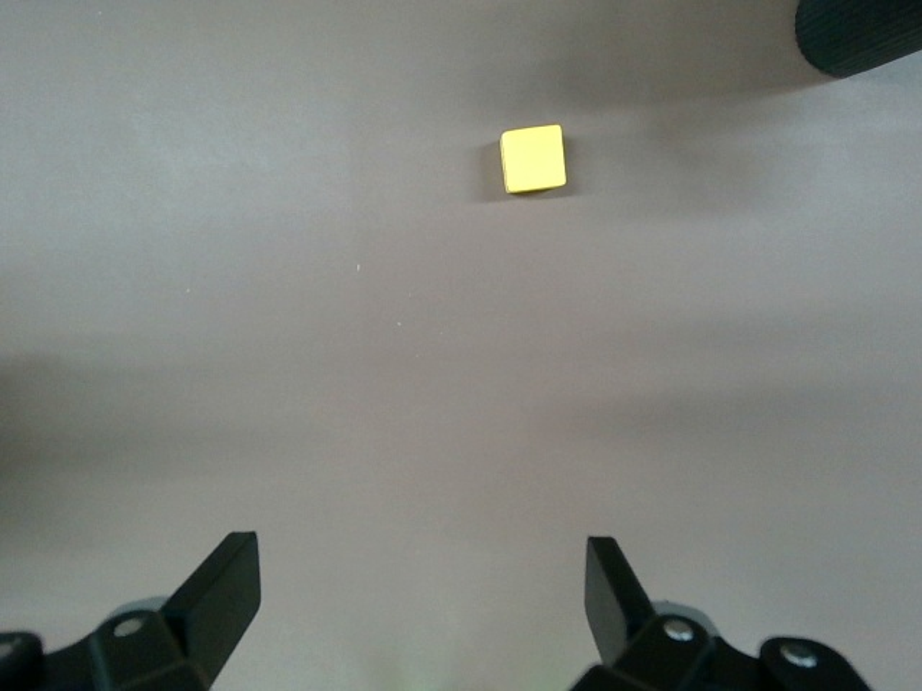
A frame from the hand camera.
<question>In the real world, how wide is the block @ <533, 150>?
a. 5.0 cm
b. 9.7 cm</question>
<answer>a.</answer>
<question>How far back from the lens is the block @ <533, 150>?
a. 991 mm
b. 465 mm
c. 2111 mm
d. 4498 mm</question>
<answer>b.</answer>
